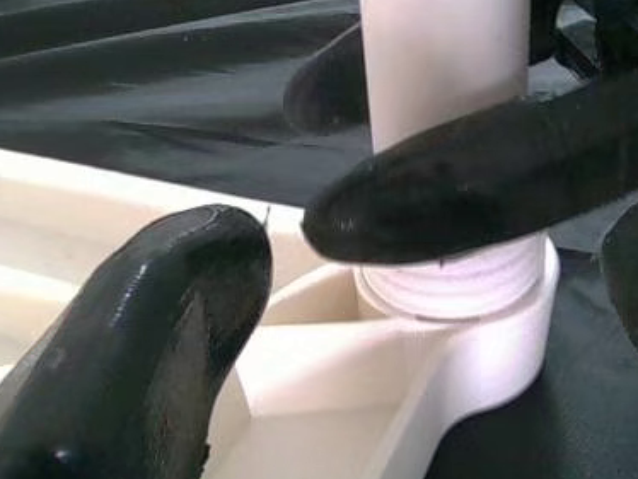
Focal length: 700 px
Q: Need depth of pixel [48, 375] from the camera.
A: The picture puts pixel [48, 375] at a depth of 63 millimeters.
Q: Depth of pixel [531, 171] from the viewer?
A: The camera sees pixel [531, 171] at a depth of 124 millimeters.
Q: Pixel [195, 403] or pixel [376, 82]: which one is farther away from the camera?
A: Of pixel [195, 403] and pixel [376, 82], the one farther from the camera is pixel [376, 82].
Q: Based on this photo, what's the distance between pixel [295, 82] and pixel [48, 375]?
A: The direct distance between pixel [295, 82] and pixel [48, 375] works out to 152 millimeters.
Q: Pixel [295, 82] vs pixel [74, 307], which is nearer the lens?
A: Of pixel [295, 82] and pixel [74, 307], the shallower in depth is pixel [74, 307].
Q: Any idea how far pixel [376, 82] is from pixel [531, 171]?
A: A string stretched from pixel [376, 82] to pixel [531, 171] would measure 46 millimeters.
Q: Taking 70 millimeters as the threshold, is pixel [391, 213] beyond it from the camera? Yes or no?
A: Yes
